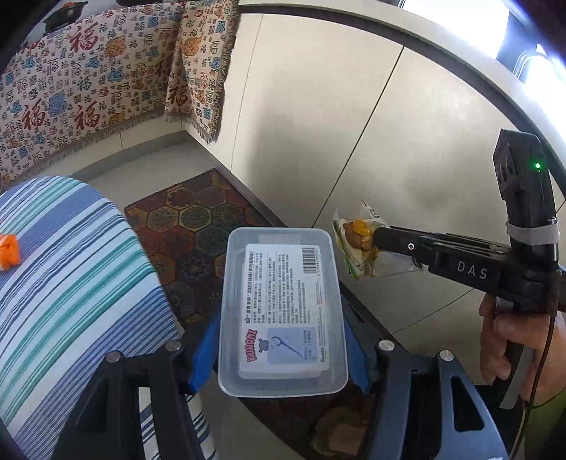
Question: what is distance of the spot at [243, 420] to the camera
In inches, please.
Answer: Approx. 16.9 in

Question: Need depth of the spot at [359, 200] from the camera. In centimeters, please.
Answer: Approx. 47.6 cm

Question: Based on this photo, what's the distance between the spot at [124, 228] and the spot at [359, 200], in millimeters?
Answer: Approx. 461 mm

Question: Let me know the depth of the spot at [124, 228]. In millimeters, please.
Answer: Approx. 184 mm

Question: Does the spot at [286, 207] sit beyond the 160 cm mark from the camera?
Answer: No

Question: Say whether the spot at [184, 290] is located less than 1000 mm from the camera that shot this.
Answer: Yes

